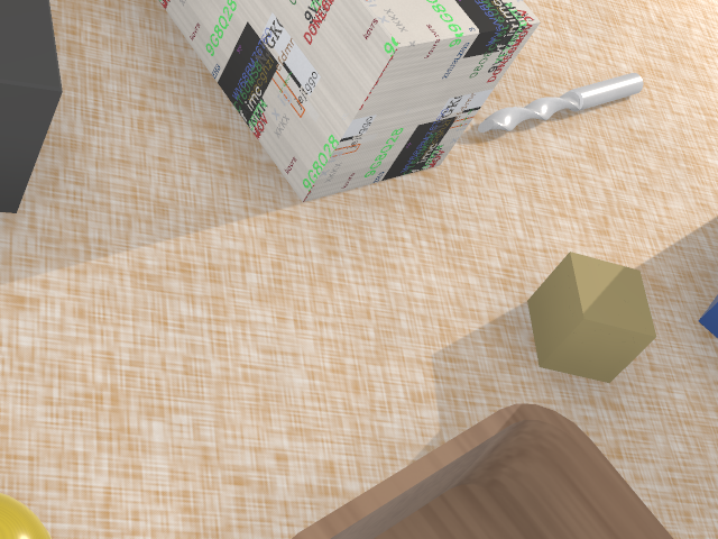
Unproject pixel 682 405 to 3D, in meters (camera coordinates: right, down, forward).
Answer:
(0.124, 0.052, 0.495)

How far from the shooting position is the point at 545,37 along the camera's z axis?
24.19 inches

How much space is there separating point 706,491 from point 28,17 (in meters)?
0.286

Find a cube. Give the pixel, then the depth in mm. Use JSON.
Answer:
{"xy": [590, 318], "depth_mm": 454}

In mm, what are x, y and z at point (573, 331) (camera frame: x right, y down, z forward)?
(76, 22, 458)

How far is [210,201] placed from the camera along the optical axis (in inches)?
17.88

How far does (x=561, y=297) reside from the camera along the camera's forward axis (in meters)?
0.470

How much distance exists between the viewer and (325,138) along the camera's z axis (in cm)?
45.4

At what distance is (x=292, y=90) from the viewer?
46.2cm

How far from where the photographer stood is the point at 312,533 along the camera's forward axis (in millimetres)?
335

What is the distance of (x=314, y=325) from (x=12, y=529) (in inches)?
6.18

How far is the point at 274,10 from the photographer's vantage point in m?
0.458

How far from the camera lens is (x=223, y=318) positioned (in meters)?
0.424

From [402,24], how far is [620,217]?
0.557 ft
